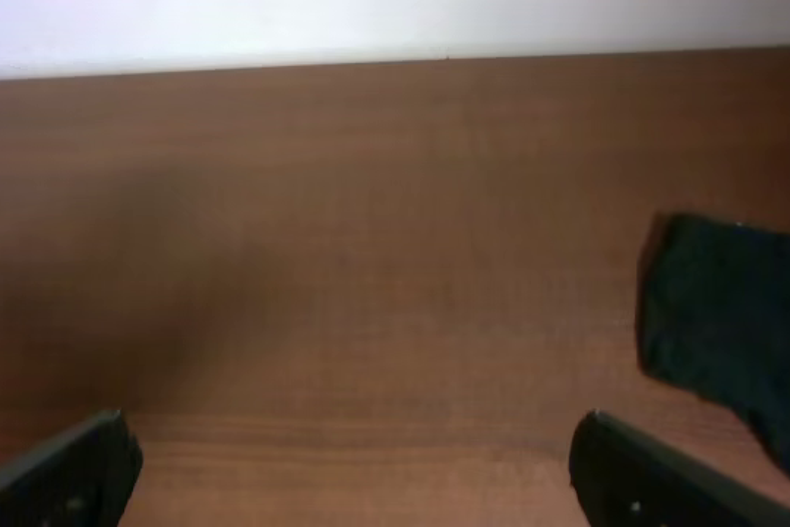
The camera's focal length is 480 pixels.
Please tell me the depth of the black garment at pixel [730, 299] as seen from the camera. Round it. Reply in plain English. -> Seen from the camera, the black garment lies at a depth of 35 cm.
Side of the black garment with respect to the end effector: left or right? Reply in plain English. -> Measured against the claw, the black garment lies right.
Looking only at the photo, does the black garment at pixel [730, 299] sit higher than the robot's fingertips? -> Yes.
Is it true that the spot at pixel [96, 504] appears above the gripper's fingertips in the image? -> No.
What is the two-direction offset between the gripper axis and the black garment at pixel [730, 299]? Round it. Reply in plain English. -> In the gripper's frame, pointing the fingers straight at the black garment at pixel [730, 299] calls for a shift of 28 cm to the right and 10 cm down.
